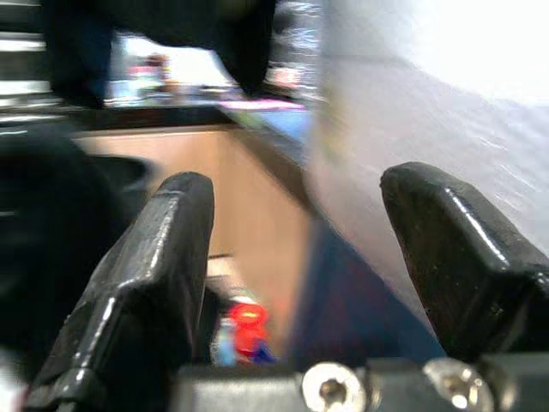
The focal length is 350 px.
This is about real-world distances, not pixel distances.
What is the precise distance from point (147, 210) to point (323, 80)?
31.9cm

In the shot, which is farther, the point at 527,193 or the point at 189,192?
the point at 527,193

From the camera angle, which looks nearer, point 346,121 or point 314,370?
point 314,370

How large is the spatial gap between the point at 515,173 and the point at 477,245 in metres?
0.121

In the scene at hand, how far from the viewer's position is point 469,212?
66 mm

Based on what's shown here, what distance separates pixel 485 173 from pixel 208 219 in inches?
5.80

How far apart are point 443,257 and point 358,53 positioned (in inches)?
9.62

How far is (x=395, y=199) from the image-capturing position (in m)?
0.094

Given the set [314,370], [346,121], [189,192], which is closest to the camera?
[314,370]

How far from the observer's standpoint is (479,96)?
0.168 meters

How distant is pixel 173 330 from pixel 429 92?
19.5cm

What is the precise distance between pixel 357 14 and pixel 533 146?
18.4 centimetres

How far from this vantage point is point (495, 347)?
0.060 meters

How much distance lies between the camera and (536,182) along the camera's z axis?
14.8 centimetres

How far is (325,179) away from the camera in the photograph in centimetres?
37.9

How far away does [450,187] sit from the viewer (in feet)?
0.241

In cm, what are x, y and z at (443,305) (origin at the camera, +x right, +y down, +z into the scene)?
(3.5, 2.2, 7.1)

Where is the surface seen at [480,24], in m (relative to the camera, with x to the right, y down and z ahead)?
(0.100, -0.086, 0.168)

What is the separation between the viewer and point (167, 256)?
0.060m

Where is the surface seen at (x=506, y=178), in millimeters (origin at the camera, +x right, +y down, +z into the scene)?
(107, -10, 160)

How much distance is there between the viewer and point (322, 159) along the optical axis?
38.1cm

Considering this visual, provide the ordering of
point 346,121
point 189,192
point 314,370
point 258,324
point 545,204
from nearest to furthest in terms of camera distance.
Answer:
point 314,370
point 189,192
point 545,204
point 346,121
point 258,324
